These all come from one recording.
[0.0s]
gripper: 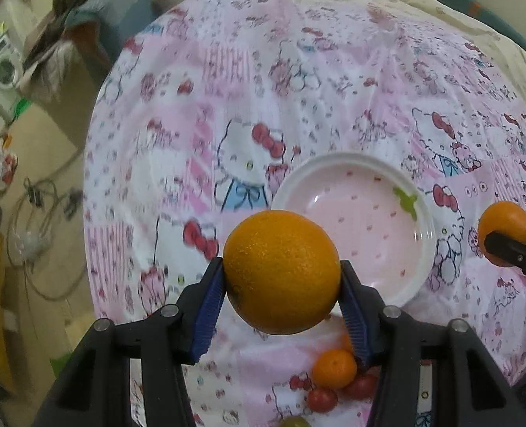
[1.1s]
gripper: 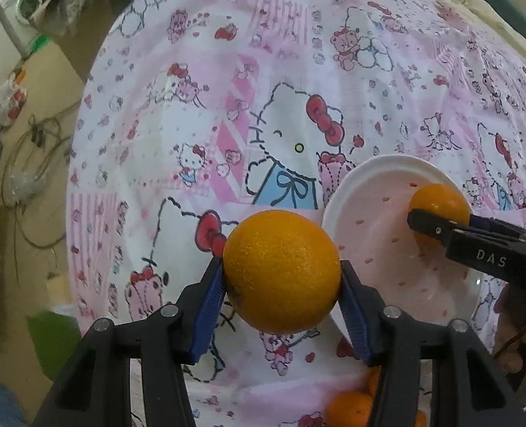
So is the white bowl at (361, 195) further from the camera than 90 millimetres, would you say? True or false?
True
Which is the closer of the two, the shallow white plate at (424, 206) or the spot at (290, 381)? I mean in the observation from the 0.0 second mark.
The spot at (290, 381) is in front.
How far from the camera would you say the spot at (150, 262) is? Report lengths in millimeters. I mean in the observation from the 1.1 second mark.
It's roughly 167 millimetres from the lens.
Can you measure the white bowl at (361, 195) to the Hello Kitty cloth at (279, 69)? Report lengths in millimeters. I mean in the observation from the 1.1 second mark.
That's roughly 162 millimetres.
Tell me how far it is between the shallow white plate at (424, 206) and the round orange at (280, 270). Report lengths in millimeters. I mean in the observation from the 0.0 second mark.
Somewhere around 256 millimetres.
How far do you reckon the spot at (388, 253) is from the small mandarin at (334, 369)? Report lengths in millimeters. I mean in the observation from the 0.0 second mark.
Straight line: 148 millimetres.
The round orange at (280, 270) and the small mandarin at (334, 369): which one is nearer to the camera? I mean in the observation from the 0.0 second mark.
The round orange is the nearer one.
